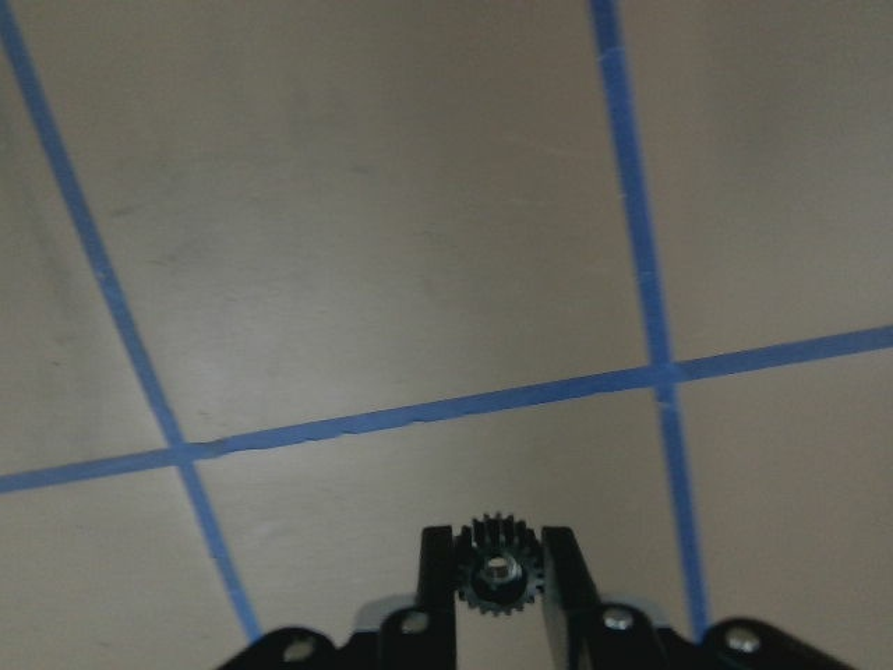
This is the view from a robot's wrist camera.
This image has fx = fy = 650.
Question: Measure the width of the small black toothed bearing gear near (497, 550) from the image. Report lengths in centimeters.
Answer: Best guess: 1.8 cm.

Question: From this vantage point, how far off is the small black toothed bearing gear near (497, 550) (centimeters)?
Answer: About 14.4 cm from the camera.

